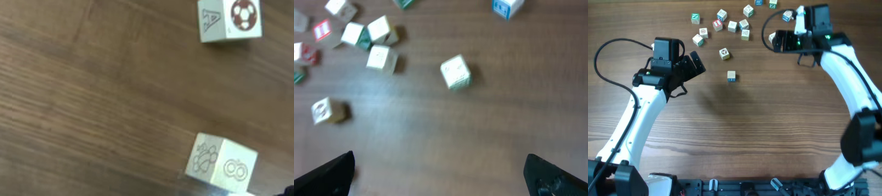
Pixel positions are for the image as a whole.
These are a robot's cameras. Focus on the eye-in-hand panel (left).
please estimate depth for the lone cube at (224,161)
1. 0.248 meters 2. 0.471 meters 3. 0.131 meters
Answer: 1. 0.248 meters
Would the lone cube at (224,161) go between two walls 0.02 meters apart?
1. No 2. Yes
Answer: 1. No
